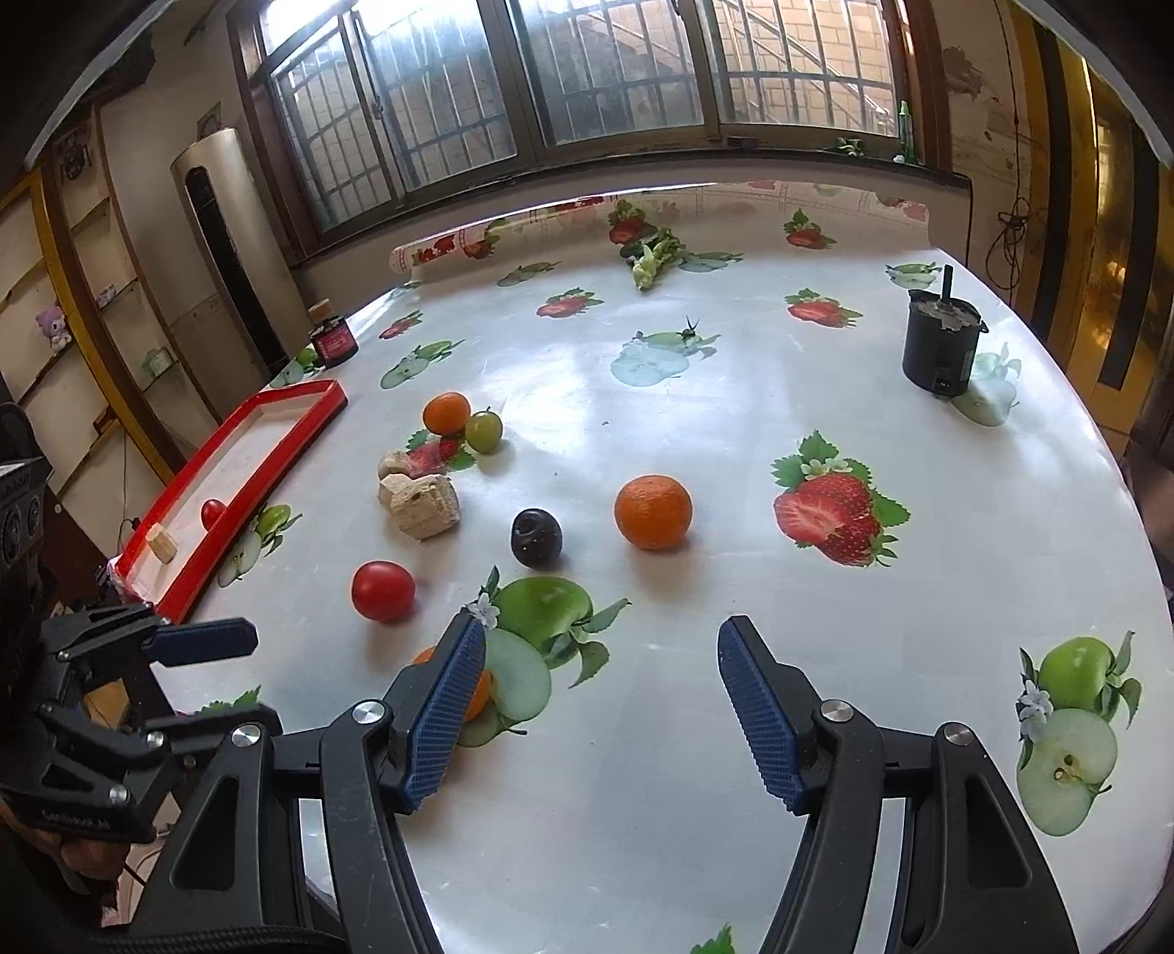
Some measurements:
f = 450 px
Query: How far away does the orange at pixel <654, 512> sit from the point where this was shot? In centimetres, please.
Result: It's 20.0 cm away.
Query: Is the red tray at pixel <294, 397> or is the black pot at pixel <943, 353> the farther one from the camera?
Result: The red tray, it's more distant.
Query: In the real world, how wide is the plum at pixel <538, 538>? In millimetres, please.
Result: About 25 mm.
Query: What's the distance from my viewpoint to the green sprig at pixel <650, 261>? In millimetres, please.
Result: About 449 mm.
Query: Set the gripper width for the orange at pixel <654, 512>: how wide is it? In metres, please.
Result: It measures about 0.036 m.
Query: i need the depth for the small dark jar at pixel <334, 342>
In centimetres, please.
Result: Depth: 50.4 cm.
